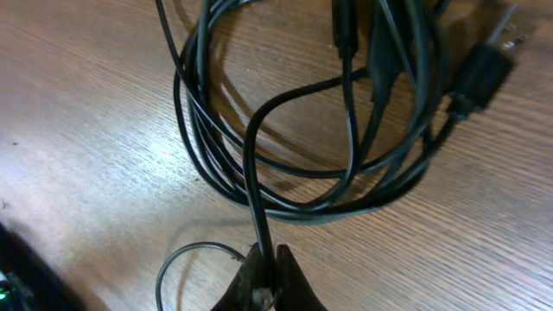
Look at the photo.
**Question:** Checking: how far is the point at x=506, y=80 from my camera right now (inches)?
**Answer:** Around 4 inches.

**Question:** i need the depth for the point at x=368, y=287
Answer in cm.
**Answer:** That's 13 centimetres.

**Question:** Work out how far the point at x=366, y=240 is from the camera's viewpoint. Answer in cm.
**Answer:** Roughly 13 centimetres from the viewpoint.

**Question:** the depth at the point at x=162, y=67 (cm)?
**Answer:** Around 17 centimetres.

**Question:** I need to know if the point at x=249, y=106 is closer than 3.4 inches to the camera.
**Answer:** Nope.

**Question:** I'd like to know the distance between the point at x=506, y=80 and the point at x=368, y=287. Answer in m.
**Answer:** They're about 0.10 metres apart.

